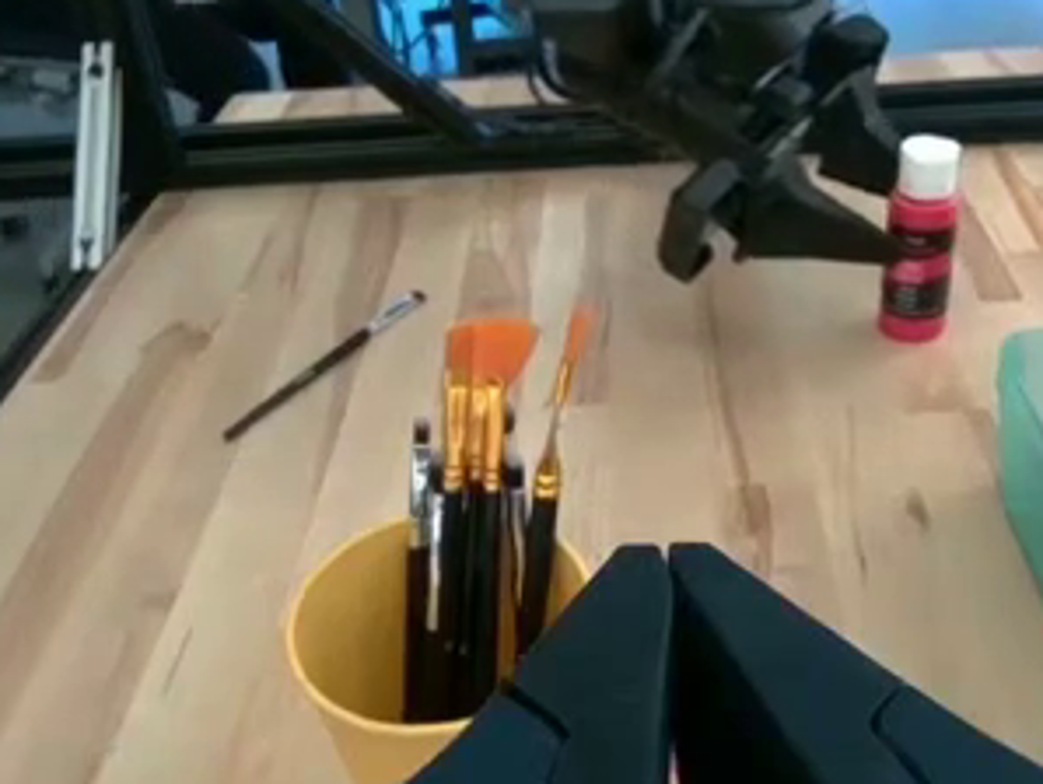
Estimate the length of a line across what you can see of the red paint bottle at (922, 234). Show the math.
Actual size ≈ 10.2 cm
Endpoints: (913, 342), (932, 136)
Size in the image = √((932 - 913)² + (342 - 136)²) = 207 px
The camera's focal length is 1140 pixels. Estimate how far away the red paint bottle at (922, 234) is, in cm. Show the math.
Depth = focal length · actual size / size in the image = 1140 · 10.2 / 207 = 56.2 cm
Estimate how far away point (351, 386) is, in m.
0.58
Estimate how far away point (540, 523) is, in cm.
31.4
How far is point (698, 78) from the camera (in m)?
0.56
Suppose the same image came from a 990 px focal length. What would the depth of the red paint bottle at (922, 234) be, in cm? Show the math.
Depth = focal length · actual size / size in the image = 990 · 10.2 / 207 = 48.8 cm
